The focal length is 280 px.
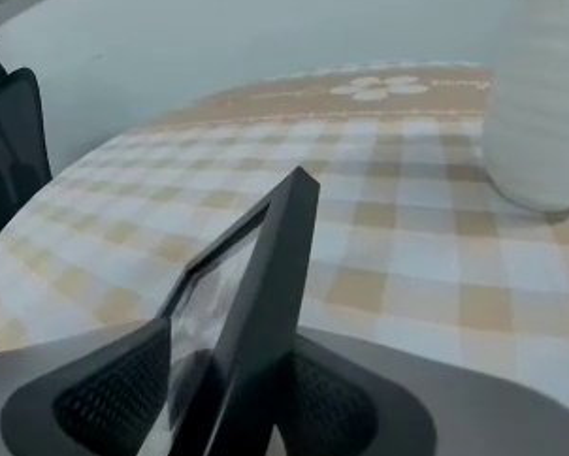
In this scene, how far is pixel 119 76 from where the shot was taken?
1.03m

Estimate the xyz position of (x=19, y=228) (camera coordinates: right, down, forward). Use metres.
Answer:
(-0.370, 0.013, 0.296)

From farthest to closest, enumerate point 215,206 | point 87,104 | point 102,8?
point 87,104 → point 102,8 → point 215,206

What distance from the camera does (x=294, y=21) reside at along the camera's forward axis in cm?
104.8

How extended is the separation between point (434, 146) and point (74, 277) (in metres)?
0.39

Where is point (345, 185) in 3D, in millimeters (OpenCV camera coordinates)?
(58, -39, 266)

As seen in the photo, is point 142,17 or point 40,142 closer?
point 40,142

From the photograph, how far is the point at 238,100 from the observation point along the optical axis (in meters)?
0.61

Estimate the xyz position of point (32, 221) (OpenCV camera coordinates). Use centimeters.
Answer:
(-35.4, 0.1, 30.8)

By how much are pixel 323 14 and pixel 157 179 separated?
3.833ft

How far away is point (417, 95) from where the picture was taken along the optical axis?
17.33 inches

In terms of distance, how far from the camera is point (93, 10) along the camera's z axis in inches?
32.64

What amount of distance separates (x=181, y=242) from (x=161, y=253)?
2.1cm

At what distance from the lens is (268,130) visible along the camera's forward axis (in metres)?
0.41

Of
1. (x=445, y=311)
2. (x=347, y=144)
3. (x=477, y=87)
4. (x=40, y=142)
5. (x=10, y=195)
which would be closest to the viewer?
(x=445, y=311)

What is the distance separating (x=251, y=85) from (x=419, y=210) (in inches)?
26.21

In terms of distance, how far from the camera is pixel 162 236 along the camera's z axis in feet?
0.80

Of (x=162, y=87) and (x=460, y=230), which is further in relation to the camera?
(x=162, y=87)

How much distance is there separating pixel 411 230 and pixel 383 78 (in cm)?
49.0

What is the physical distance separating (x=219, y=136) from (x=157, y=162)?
109mm

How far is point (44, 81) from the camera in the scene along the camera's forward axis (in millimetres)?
948

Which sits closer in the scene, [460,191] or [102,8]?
[460,191]

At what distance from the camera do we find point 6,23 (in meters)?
0.72
